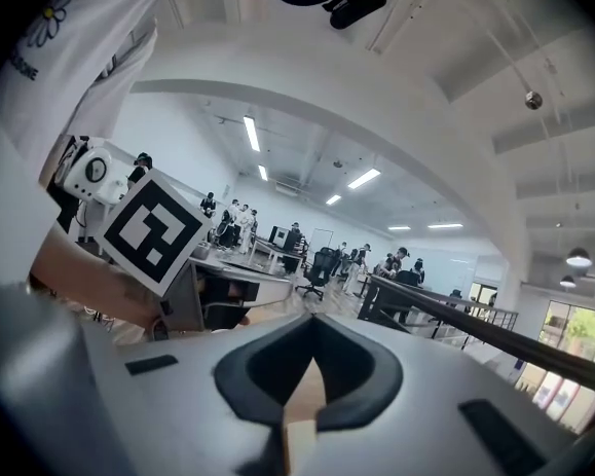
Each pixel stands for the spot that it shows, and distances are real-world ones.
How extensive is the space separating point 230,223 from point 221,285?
486.5 centimetres

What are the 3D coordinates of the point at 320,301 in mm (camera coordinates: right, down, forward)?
(466, 1360, 3117)

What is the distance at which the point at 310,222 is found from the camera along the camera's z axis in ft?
17.851

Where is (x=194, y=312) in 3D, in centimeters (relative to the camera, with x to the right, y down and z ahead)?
(-8.0, 5.6, 10.2)

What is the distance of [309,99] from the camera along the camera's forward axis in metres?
1.014

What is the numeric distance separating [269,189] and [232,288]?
5.637 m

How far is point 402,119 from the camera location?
3.503 ft

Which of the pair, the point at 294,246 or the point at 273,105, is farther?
the point at 294,246

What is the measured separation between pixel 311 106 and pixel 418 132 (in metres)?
1.091

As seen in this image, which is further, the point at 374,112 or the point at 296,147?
the point at 296,147

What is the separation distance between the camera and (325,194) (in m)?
5.307

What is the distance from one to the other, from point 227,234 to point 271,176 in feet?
8.381

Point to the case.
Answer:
[297,437]

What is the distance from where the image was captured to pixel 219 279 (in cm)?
12.7

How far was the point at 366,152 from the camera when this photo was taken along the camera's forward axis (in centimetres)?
310.3

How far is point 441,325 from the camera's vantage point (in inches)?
51.56

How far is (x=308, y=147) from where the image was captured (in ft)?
12.131

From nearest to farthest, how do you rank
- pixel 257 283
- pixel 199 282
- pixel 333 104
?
pixel 199 282, pixel 257 283, pixel 333 104
